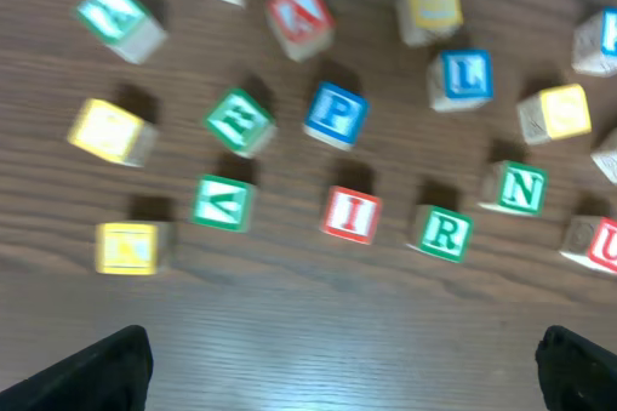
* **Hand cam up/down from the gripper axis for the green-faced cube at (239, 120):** up
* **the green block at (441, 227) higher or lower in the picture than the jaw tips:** higher
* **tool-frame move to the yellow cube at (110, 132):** left 135mm, up 12mm and forward 156mm
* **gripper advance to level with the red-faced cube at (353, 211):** 148mm
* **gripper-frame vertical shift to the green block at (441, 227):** down 47mm
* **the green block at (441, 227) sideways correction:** right 64mm
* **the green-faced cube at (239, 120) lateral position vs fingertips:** left 61mm
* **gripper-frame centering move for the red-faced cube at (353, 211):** right 8mm and down 36mm
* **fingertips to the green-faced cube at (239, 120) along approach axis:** 167mm
